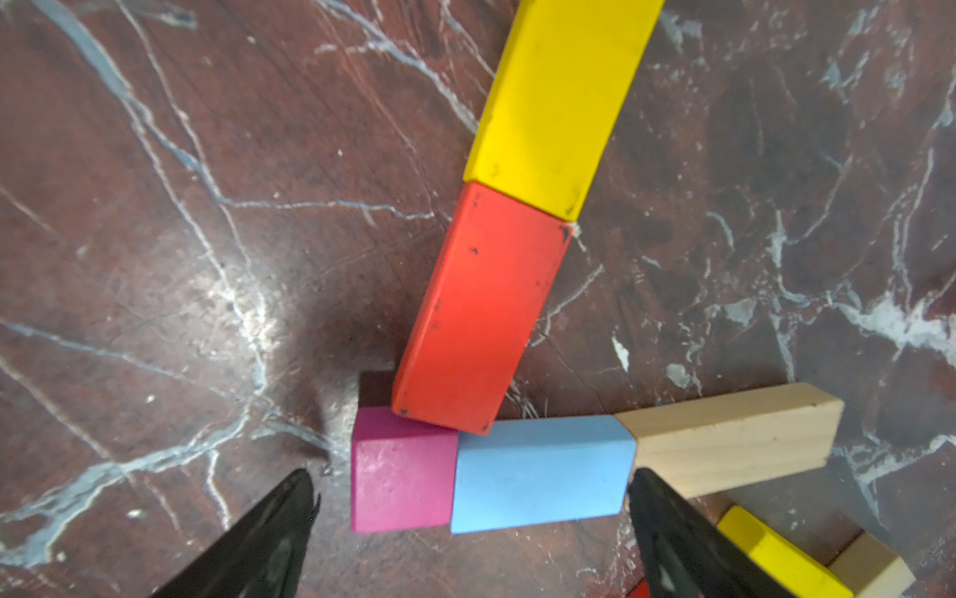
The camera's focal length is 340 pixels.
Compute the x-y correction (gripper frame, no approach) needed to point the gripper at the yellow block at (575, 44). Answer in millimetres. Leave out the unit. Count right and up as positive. (23, 101)
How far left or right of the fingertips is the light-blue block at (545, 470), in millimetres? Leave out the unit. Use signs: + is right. 23
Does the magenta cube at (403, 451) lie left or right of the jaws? left
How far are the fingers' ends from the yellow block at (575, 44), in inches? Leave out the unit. 4.2
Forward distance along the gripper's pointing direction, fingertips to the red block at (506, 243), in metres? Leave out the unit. 0.018
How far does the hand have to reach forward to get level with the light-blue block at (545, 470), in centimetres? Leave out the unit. 0.9
